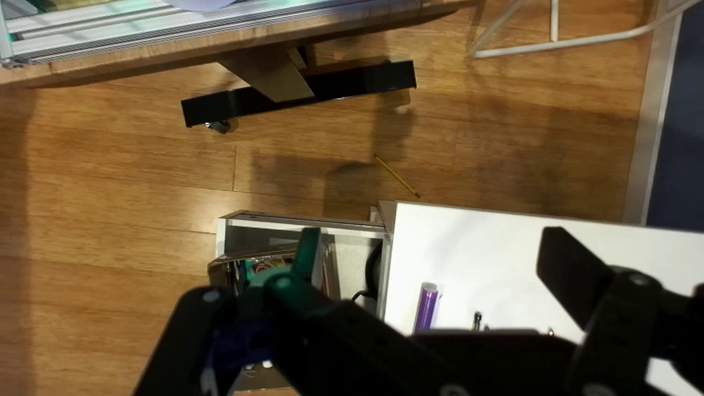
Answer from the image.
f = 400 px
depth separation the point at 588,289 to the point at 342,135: 3.7 feet.
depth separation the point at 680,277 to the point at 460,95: 2.5 feet.
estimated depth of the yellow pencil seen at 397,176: 4.1 feet.
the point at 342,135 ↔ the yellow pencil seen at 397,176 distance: 0.7 feet.
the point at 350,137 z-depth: 4.1 feet.
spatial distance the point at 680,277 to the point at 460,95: 2.9 feet.
